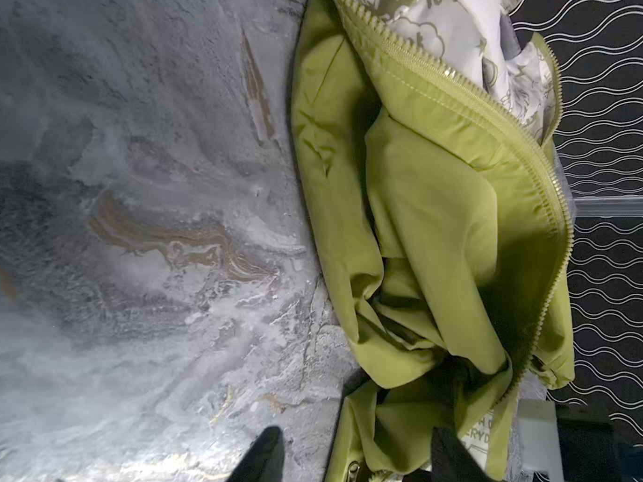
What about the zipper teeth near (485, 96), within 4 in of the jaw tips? No.
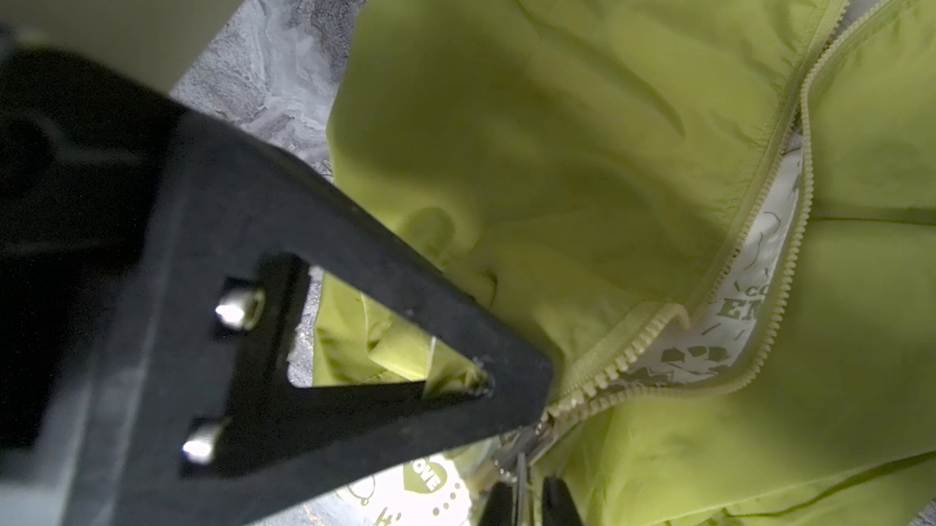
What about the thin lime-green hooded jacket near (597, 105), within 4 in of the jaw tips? No.
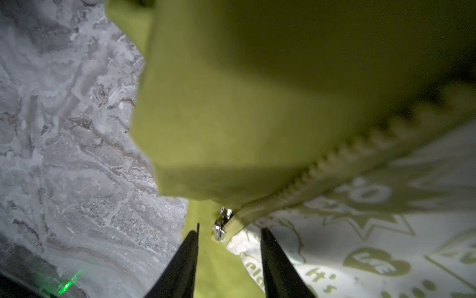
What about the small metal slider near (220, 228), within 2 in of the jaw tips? Yes.
